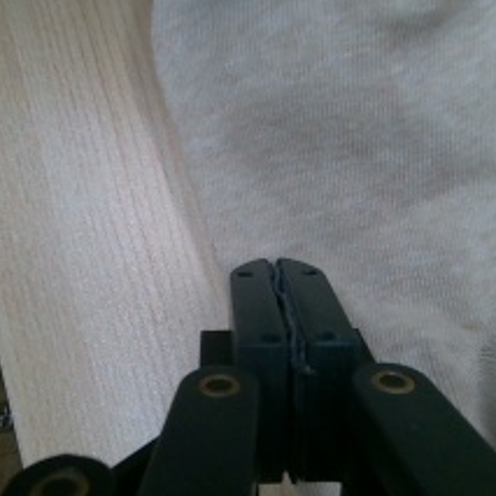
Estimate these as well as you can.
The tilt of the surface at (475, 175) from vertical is 90°.
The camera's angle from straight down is 8°.
